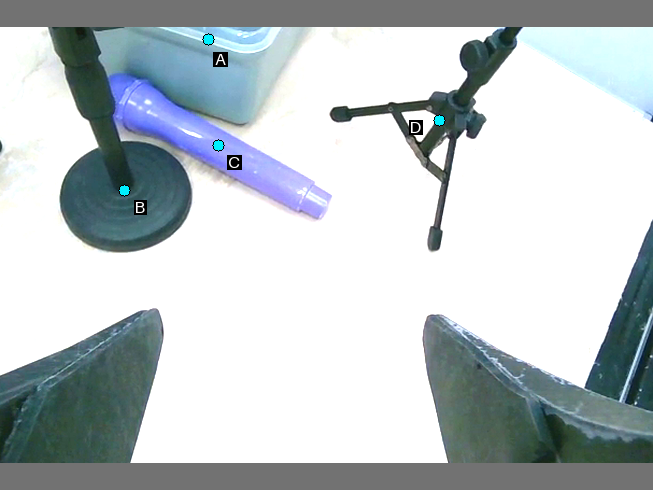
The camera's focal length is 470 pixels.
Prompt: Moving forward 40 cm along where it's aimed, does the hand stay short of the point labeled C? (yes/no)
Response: no

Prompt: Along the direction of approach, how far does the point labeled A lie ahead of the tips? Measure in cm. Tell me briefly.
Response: About 28.5 cm.

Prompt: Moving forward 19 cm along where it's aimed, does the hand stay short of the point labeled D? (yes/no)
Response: yes

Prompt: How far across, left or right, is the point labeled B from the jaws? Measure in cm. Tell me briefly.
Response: 15.4 cm to the left.

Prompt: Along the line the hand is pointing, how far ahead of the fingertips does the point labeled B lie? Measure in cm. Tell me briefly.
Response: Around 21.7 cm to go.

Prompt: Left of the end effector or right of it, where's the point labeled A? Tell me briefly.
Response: Confirmed: left.

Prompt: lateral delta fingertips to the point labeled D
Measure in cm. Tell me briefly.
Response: Should be 11.9 cm to the right.

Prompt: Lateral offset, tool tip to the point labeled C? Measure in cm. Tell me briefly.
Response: That's 7.9 cm to the left.

